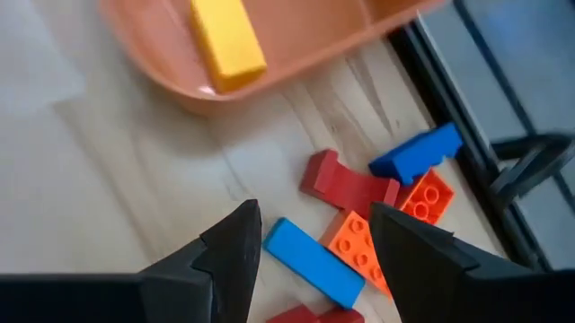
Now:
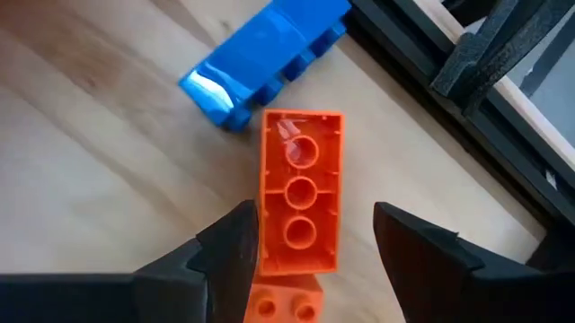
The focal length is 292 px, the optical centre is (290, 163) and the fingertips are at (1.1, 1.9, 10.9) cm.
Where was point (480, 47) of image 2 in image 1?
[513, 176]
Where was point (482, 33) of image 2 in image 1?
[514, 169]
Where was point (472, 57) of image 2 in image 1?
[509, 180]
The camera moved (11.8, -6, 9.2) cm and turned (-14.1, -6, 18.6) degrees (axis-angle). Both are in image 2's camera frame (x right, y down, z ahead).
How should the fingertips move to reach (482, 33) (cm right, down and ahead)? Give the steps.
In image 1: (514, 169)
Lens distortion: too large to triangulate
Depth ~ 11.2 cm
Right of the camera = (x - centre x) * depth / focal length = (482 - 290) * 11.2 / 292 = 7.4 cm
Down from the camera = (y - centre y) * depth / focal length = (33 - 163) * 11.2 / 292 = -5.0 cm
Offset = (right, down, depth) - fingertips = (7.4, -5.0, 11.2) - (1.1, 1.9, 10.9) = (6.3, -6.9, 0.3) cm
Would the fingertips close on that exact spot? no
